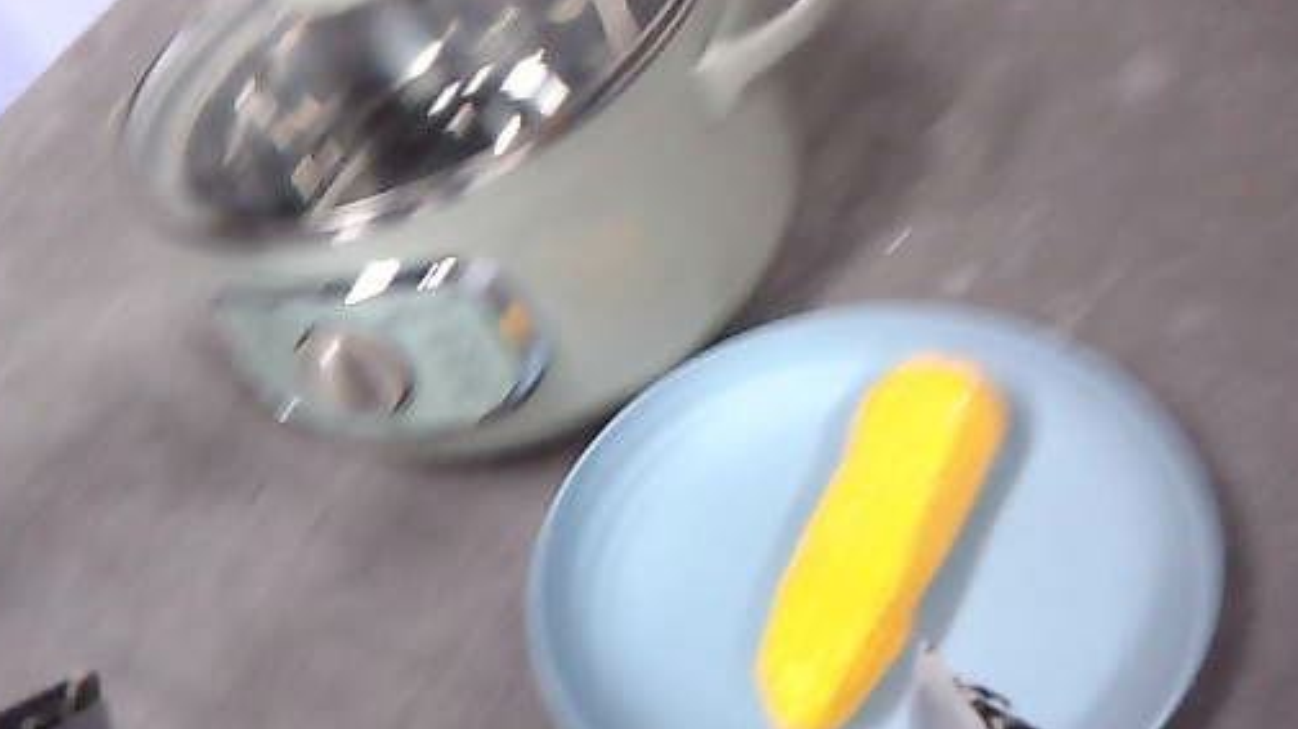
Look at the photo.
The knob at (354, 369) width?
Options: 0.040 metres | 0.011 metres | 0.076 metres | 0.021 metres
0.040 metres
From this vantage point, how far off is the plate?
Options: 2.278 metres | 0.641 metres | 1.208 metres | 0.340 metres
0.340 metres
The yellow corn — depth?
Options: 0.774 metres | 0.354 metres | 0.162 metres
0.354 metres
